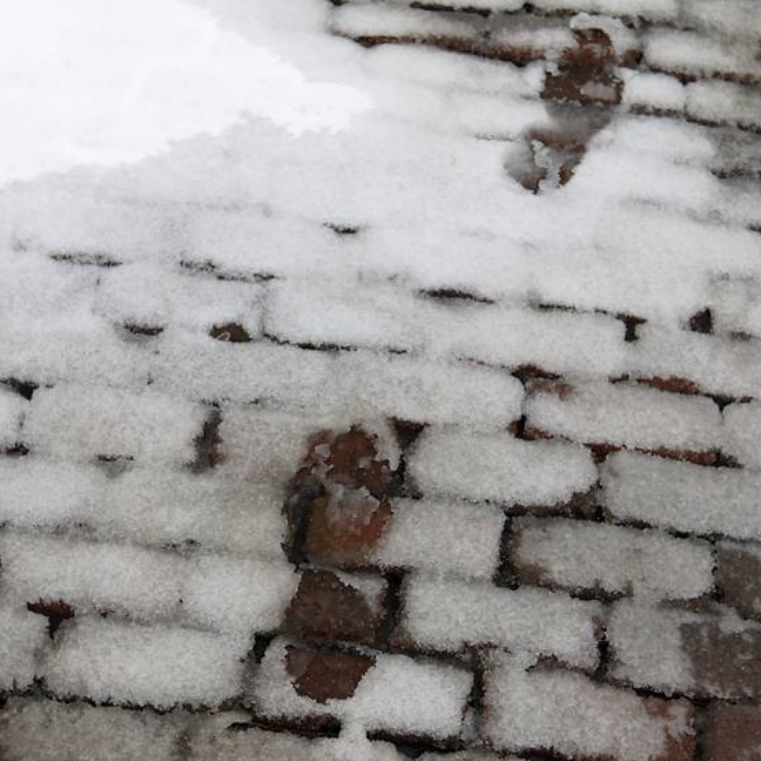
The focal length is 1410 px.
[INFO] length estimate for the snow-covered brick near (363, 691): 19 cm
